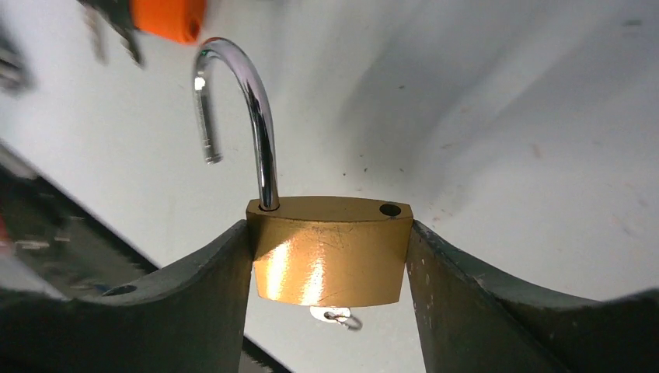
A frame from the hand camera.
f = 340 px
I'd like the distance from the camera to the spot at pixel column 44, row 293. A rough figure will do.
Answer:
0.34 m.
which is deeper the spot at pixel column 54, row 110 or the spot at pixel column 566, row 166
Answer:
The spot at pixel column 54, row 110.
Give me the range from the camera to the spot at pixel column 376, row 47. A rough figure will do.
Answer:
0.15 m.
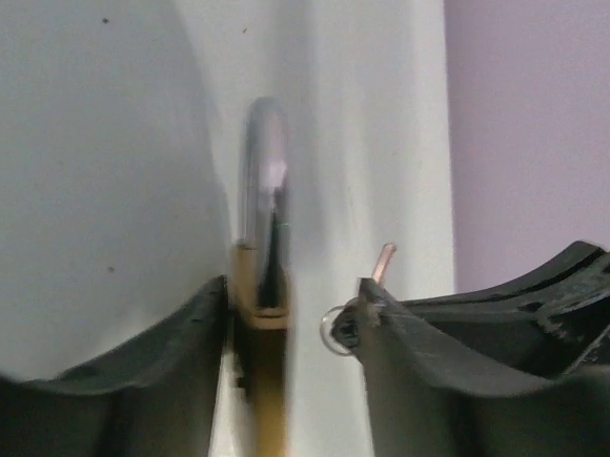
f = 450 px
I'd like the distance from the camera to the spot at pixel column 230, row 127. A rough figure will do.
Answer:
0.16 m.
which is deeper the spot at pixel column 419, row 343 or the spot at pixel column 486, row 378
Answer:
The spot at pixel column 419, row 343.
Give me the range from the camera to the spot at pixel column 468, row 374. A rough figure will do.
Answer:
0.07 m.
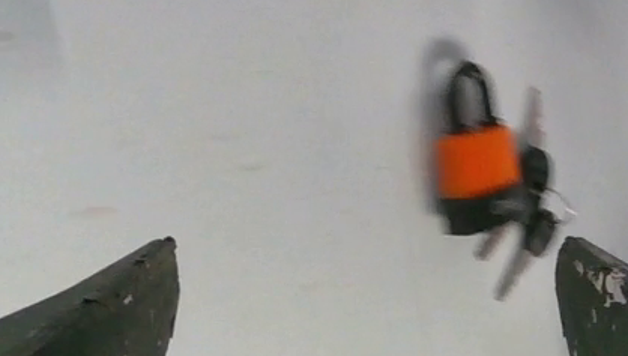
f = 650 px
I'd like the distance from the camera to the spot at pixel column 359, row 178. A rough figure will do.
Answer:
0.25 m.
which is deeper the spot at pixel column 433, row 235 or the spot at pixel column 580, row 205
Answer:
The spot at pixel column 580, row 205.
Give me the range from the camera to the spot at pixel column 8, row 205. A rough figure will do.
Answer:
0.18 m.
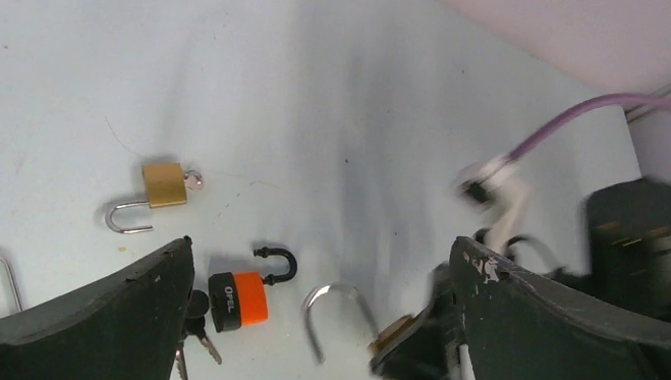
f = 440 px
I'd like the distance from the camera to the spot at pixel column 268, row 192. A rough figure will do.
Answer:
0.42 m.
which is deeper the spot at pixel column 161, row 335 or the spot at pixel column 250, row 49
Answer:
The spot at pixel column 250, row 49.
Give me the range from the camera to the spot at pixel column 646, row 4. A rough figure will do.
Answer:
0.69 m.
